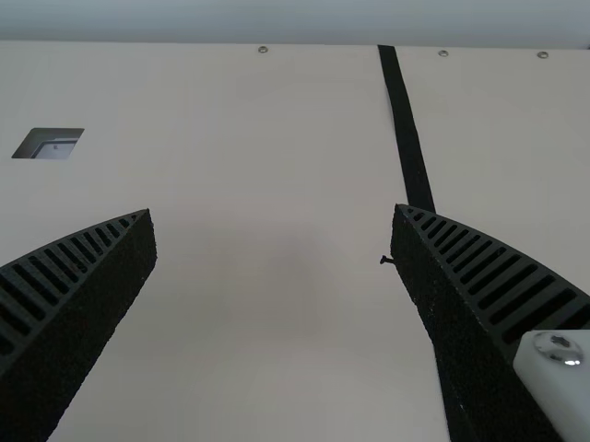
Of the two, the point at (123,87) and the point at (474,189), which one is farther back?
The point at (123,87) sits farther back.
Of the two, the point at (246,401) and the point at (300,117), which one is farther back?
The point at (300,117) sits farther back.
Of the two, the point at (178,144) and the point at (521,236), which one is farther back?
The point at (178,144) sits farther back.
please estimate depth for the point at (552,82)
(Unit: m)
It's about 0.47m away.
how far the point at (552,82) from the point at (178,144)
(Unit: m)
About 0.48m apart.
